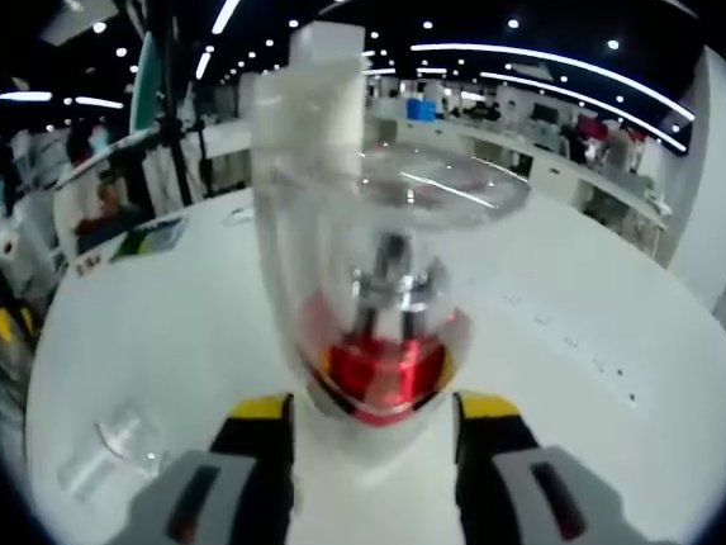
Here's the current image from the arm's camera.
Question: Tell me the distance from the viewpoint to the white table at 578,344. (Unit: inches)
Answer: 7.9 in or so.

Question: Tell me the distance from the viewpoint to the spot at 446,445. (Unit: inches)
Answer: 5.5 in or so.

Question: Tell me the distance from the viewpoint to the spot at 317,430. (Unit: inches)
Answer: 5.9 in or so.

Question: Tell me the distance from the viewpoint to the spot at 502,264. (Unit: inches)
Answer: 12.3 in or so.

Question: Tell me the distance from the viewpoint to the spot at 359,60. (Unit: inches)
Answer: 1.7 in or so.

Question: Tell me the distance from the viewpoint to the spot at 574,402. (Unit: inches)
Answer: 5.9 in or so.

